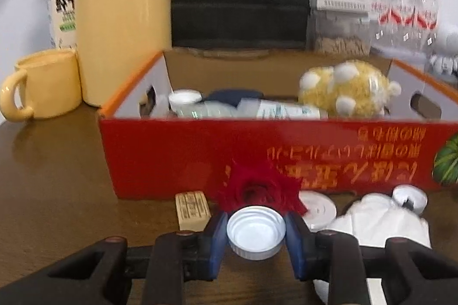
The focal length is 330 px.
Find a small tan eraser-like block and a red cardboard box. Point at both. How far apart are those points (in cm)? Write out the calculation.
Small tan eraser-like block: at (192, 208), depth ≈ 21.7 cm
Red cardboard box: at (158, 155), depth ≈ 21.8 cm
Gap across the image ≈ 4.3 cm
Depth gap = 21.8 - 21.7 = 0.1 cm
Total distance = sqrt(gap across the image^2 + depth gap^2) = sqrt(4.3^2 + 0.1^2) = 4.3 cm
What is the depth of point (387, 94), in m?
0.28
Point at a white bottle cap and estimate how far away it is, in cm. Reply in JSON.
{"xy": [320, 214], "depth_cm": 22.0}
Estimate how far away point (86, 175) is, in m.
0.27
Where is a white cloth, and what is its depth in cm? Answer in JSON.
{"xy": [373, 220], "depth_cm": 19.9}
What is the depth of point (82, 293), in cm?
6.1
